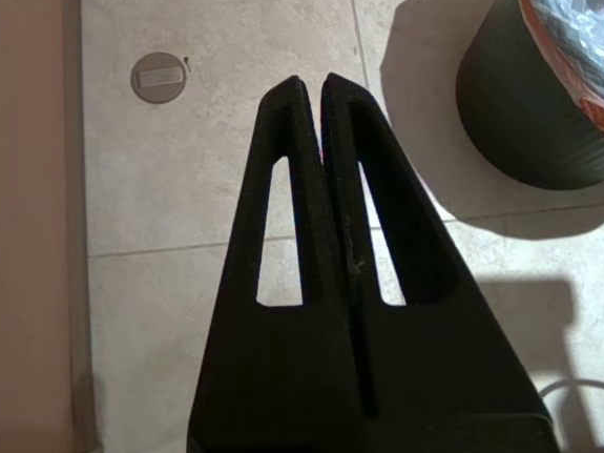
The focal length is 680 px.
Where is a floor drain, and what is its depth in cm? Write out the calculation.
Pixel: (157, 71)
Opposite edges: (131, 78), (185, 78)
Size in the image = 185 - 131 = 54 px
Actual size ≈ 5.7 cm
Distance from the camera = focal length · actual size / size in the image = 680 · 5.7 / 54 = 71.8 cm
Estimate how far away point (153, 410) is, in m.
0.61
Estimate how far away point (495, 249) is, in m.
0.67
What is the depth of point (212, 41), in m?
0.75
